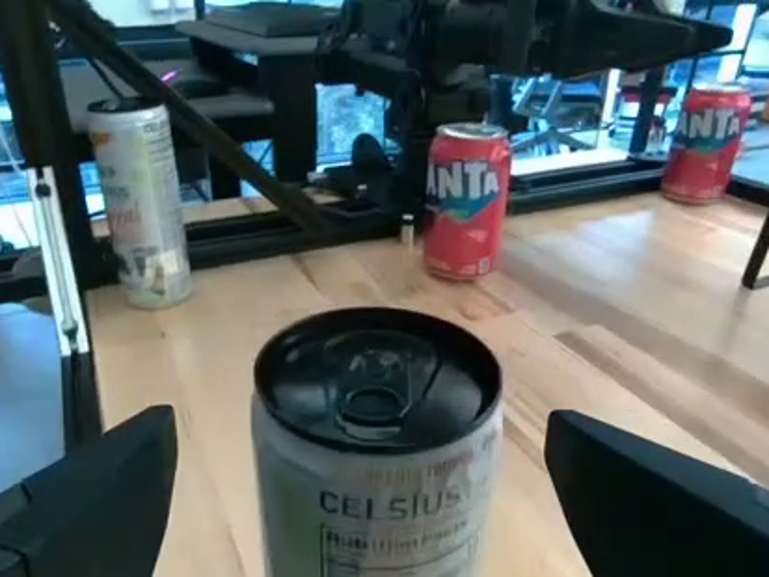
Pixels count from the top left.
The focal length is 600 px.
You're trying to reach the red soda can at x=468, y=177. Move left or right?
right
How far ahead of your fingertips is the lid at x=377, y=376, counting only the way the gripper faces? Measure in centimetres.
2.0
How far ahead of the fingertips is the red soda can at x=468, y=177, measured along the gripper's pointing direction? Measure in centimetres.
39.2
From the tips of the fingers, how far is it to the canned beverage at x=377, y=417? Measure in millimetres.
7
